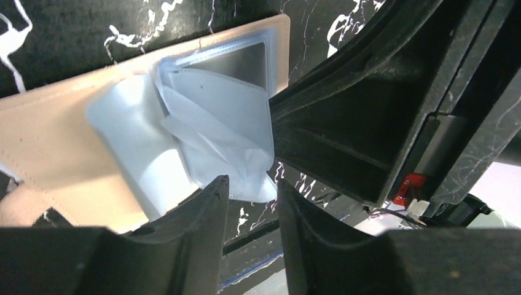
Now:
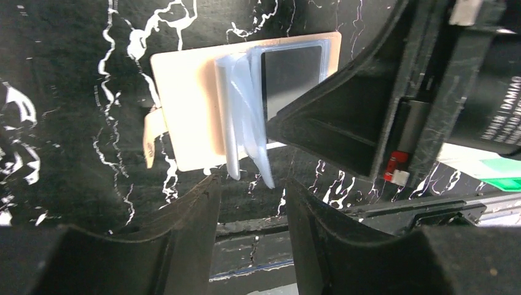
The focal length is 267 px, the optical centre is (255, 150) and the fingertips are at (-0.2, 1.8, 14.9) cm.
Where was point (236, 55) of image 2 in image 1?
[133, 80]
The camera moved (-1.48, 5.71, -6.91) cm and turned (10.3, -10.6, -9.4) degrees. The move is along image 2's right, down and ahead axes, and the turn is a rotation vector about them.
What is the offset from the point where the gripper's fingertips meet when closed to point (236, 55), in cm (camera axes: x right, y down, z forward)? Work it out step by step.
Same point in image 1: (133, 80)
Lens distortion: small
Corrected for the turn = (133, 80) rotated by (-10.3, 10.6, 9.4) degrees = (199, 119)
Disparity in y = 119 - 55 = 64 px
Pixels from centre = 119 - 150 = -31 px
Depth = (focal length * move down - pixels from centre * move ahead) / disparity = (267 * 5.71 - (-31) * (-6.91)) / 64 = (1524.57 - 214.21) / 64 = 1310.36 / 64 = 20.5 cm
Right of the camera = (x - centre x) * depth / focal length = (236 - 255) * 20.5 / 267 = -1.5 cm
Down from the camera = (y - centre y) * depth / focal length = (55 - 150) * 20.5 / 267 = -7.3 cm
Offset = (right, down, depth) - fingertips = (-1.5, -7.3, 20.5) - (-0.2, 1.8, 14.9) = (-1.3, -9.1, 5.6) cm
If I closed now, would that point be between the fingertips? no
